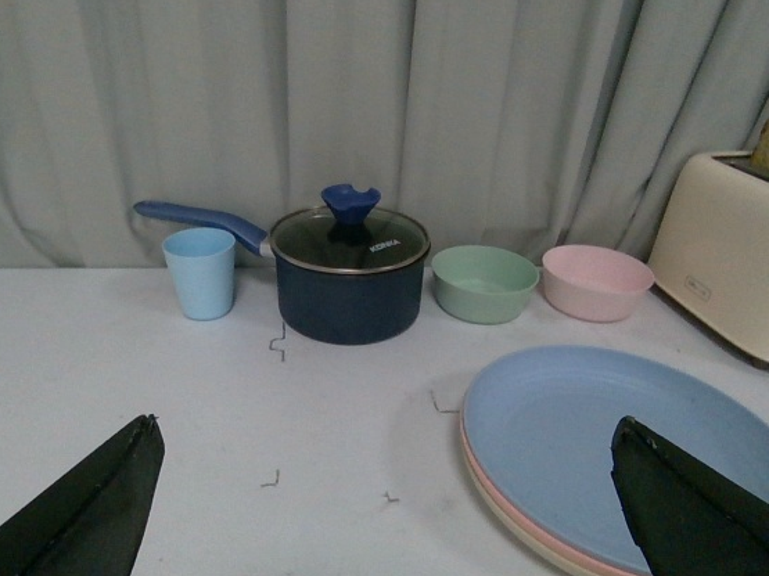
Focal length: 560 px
> What's the straight-line gap from fingertip to the blue plate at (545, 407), in cm? No need to be exact.
41 cm
